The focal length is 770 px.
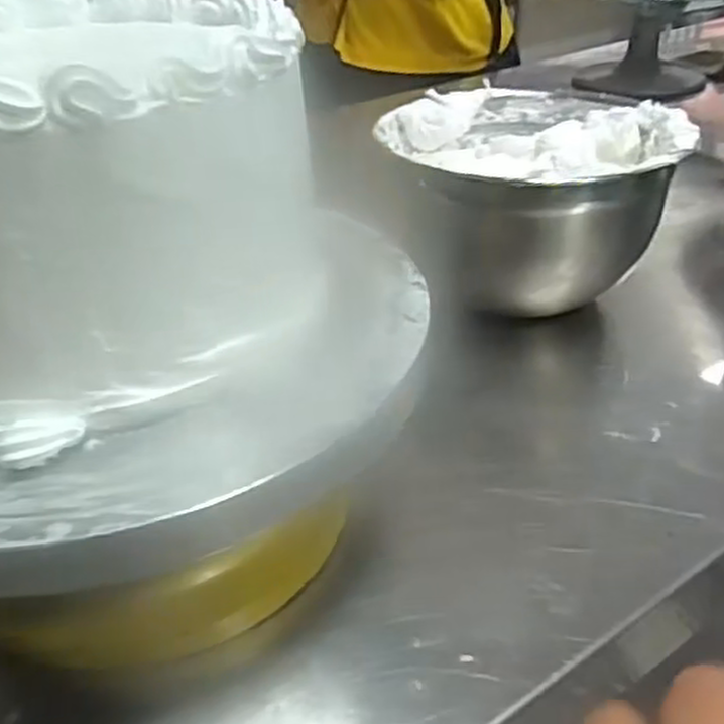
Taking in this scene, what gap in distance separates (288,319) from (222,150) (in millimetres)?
66

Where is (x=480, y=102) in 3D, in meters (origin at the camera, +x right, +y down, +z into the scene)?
(0.092, -0.202, 0.621)

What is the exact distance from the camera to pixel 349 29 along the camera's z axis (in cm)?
118.9

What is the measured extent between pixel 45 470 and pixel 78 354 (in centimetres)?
4.1

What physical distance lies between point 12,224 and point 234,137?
7.5 cm

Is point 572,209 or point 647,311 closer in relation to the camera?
point 572,209

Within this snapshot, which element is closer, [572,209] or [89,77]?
[89,77]

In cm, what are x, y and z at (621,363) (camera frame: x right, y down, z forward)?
(44.1, 0.5, 131.6)

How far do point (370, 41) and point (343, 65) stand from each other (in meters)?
0.06

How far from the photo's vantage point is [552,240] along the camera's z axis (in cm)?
52.8

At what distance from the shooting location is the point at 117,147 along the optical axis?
0.755 feet

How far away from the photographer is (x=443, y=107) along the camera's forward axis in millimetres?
597

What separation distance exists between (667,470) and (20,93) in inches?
13.76

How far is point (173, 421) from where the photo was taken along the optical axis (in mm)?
274

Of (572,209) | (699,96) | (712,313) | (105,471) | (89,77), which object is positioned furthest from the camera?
(712,313)

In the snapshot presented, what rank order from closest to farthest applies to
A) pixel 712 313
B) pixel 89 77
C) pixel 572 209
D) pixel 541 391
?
pixel 89 77
pixel 572 209
pixel 541 391
pixel 712 313

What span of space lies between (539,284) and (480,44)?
0.82m

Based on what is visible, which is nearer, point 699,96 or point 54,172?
point 54,172

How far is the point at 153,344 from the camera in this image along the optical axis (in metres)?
0.26

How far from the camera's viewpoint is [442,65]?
4.062ft

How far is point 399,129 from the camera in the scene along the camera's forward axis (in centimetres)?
58.7

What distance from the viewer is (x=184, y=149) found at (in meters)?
0.24

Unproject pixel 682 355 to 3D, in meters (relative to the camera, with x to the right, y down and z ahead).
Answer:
(0.522, -0.008, 1.267)
